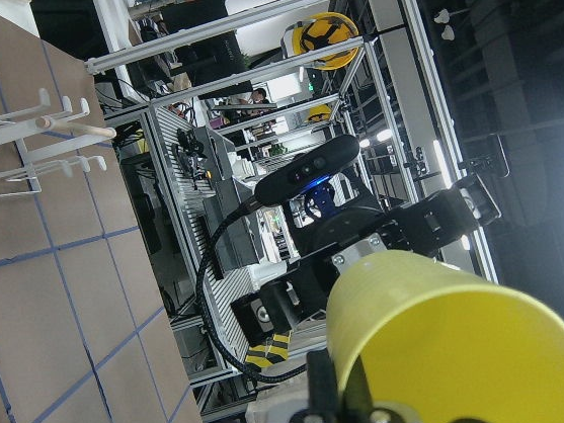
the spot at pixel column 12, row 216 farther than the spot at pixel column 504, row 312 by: 62.7 cm
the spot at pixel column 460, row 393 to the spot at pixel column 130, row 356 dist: 99.5 cm
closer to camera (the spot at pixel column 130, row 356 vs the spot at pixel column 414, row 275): The spot at pixel column 414, row 275
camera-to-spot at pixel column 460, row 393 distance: 19.2 cm
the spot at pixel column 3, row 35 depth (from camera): 93.8 cm
